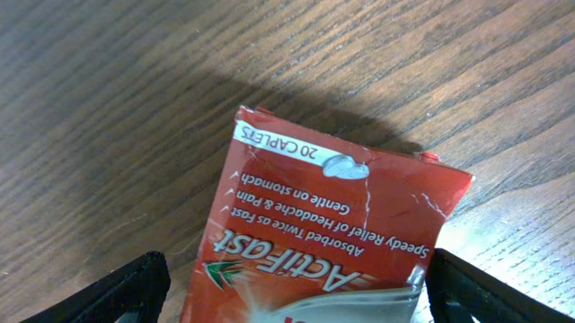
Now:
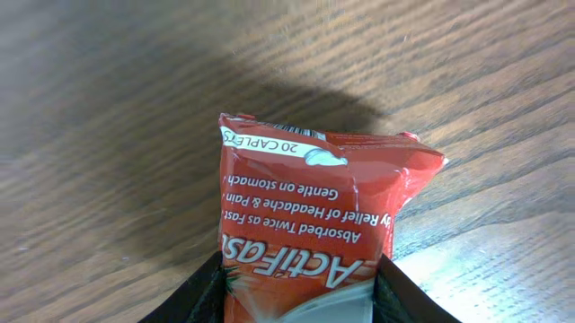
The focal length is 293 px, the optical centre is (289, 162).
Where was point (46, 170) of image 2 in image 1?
[16, 186]
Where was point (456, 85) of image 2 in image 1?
[456, 35]
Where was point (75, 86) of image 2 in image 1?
[34, 92]
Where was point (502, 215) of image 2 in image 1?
[525, 179]
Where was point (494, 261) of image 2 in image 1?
[521, 232]
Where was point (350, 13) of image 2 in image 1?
out of view
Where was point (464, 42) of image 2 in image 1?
out of view
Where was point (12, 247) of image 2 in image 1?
out of view
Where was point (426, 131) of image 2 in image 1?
[426, 93]
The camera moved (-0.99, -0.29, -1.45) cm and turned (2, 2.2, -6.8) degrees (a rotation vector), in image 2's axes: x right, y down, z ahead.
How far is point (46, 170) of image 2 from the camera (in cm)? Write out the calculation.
Match in image 1: (16, 186)
Lens distortion: small
With the camera's turn undone = (16, 186) rotated by (-2, -2.2, 6.8) degrees = (-8, 163)
Parallax in x = -8 − 46 = -54 px
Pixels from centre = -8 − 289 = -297 px
Depth = (focal length × move right − pixels from centre × move ahead) / parallax = (293 × (-0.99) − (-297) × (-1.45)) / (-54) = (-290.07 − 430.65) / (-54) = -720.72 / (-54) = 13.3 cm
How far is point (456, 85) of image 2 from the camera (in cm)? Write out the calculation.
Match in image 1: (456, 35)
Lens distortion: small
With the camera's turn undone = (456, 35) rotated by (-2, -2.2, 6.8) degrees = (452, 69)
Parallax in y = 69 − 85 = -16 px
Pixels from centre = 69 − 162 = -93 px
Depth = (focal length × move down − pixels from centre × move ahead) / parallax = (293 × (-0.29) − (-93) × (-1.45)) / (-16) = (-84.97 − 134.85) / (-16) = -219.82 / (-16) = 13.7 cm
